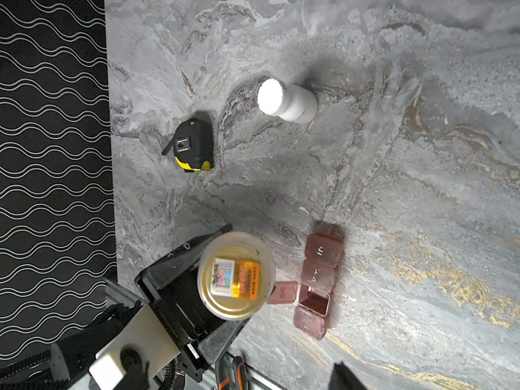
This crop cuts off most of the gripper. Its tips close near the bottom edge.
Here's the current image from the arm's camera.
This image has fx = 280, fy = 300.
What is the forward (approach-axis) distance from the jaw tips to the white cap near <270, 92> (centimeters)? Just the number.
24.1
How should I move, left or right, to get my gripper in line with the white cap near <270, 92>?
right
